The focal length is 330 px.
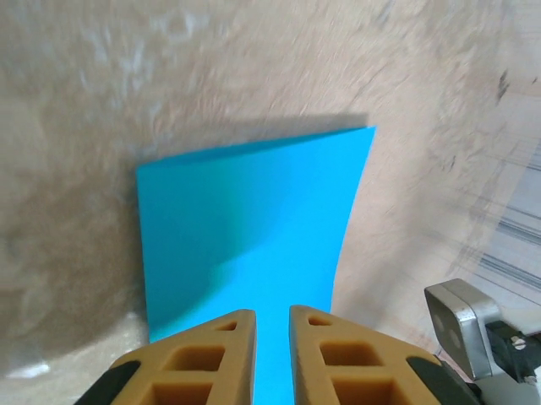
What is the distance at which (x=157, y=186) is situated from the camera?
0.253 feet

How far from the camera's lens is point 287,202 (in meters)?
0.113

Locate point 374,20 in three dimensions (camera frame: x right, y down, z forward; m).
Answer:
(0.037, -0.062, 0.112)

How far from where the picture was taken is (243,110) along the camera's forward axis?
8.8 centimetres

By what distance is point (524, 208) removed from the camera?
1.760 ft

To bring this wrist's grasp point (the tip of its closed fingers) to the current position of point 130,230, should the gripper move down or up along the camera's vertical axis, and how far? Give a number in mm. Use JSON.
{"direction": "up", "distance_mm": 27}

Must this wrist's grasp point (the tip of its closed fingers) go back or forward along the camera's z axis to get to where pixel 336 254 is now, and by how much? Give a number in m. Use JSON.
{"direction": "forward", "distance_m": 0.062}

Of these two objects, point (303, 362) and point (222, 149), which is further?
point (222, 149)

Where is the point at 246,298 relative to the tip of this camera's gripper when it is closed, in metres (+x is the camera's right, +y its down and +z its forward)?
(-0.008, 0.002, 0.027)

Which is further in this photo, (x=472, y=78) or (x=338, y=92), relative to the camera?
(x=472, y=78)

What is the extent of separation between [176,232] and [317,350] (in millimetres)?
45

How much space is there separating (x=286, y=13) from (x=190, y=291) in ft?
0.270

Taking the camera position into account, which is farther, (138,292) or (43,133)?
(138,292)

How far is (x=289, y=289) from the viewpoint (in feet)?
0.457

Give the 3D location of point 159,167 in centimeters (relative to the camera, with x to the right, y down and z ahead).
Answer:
(-2.5, -0.8, 7.6)

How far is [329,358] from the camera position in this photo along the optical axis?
73 mm

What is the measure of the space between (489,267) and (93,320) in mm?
672

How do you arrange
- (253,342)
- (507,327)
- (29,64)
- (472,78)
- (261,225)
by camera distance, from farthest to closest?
(472,78) → (507,327) → (261,225) → (253,342) → (29,64)

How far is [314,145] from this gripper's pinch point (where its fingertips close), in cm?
5.7

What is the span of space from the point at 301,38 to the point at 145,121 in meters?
0.050

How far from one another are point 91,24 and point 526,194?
0.658 metres

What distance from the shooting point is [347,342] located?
0.234 ft

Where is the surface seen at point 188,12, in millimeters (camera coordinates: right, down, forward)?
(-17, -39, 68)

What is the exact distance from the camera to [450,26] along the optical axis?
5.92 inches

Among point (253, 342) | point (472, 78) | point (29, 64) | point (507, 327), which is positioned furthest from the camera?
point (472, 78)

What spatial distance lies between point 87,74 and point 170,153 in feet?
0.079

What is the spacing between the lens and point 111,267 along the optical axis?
7.9 centimetres
